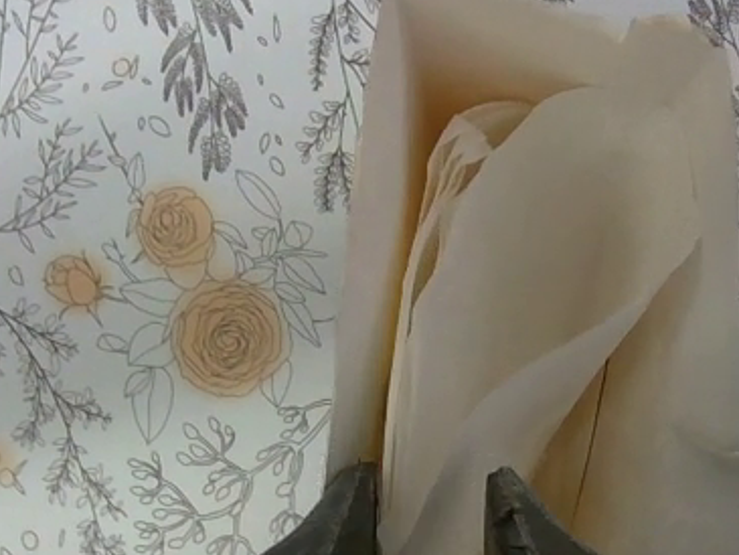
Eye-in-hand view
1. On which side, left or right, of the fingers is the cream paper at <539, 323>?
Confirmed: right.
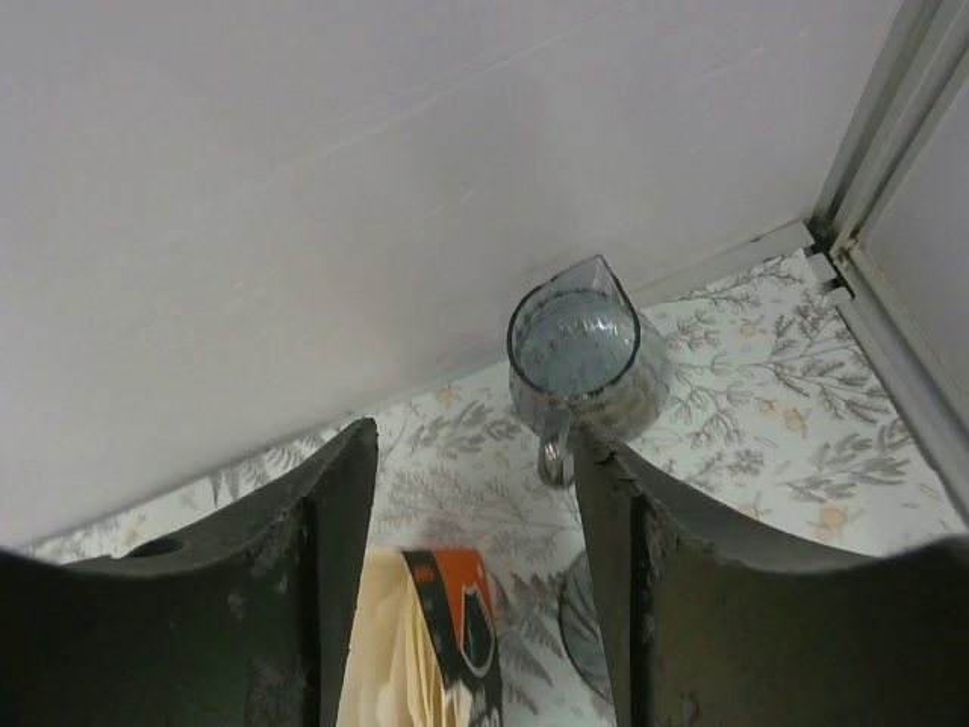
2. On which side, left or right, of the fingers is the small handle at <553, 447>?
Confirmed: right.
